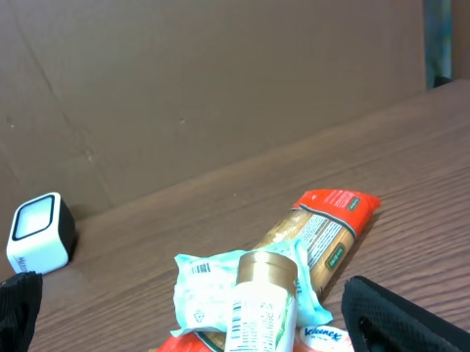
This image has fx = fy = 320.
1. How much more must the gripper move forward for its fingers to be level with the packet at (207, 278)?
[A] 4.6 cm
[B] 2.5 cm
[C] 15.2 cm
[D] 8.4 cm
[C]
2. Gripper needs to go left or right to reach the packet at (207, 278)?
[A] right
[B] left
[A]
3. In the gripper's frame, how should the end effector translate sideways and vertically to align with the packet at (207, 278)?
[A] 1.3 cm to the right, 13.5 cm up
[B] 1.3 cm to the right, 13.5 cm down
[B]
